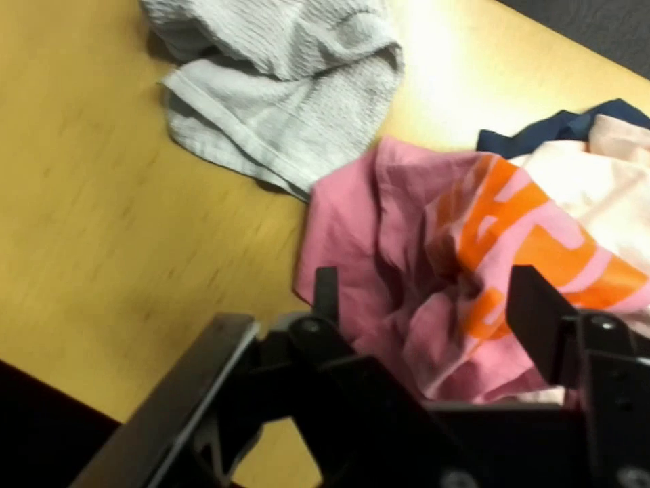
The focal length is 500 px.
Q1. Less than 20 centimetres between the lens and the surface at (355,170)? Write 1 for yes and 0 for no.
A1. 0

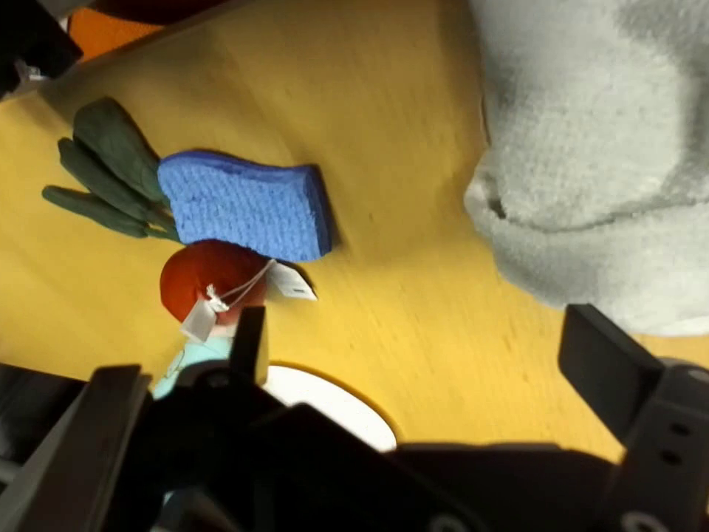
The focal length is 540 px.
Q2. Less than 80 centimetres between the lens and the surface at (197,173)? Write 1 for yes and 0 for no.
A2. 1

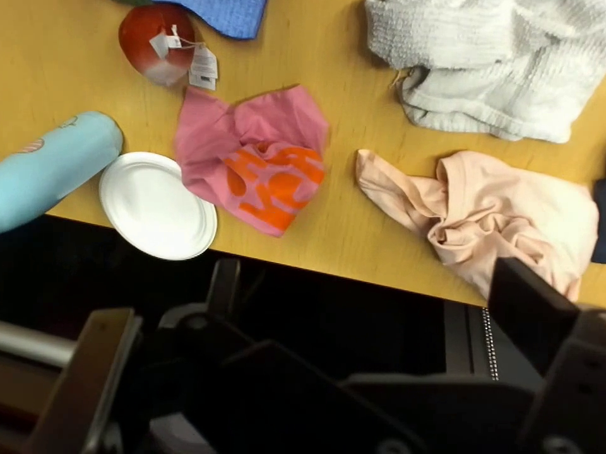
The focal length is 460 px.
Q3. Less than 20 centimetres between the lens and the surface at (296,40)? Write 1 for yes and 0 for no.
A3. 0

